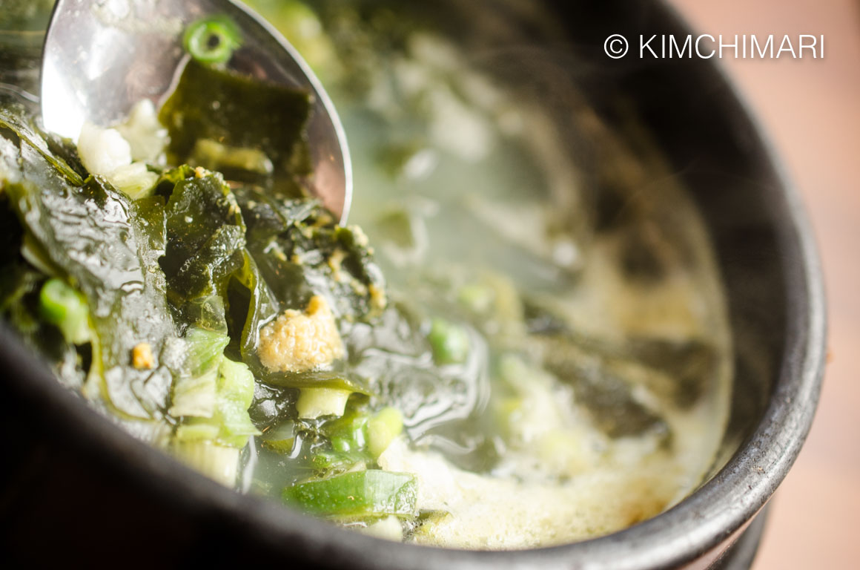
how wide the chopped green onion at (356, 495) is? I need it in centimetres. Tell me briefly. 0.7 cm wide.
Estimate the actual length of the chopped green onion at (356, 495). I need it in centimetres. Tell me briefly. Looks like 1.9 cm.
Tell me the width of the sea urchin roe at (301, 339) in the real world. I need it in centimetres. Tell me briefly. roughly 1.3 cm
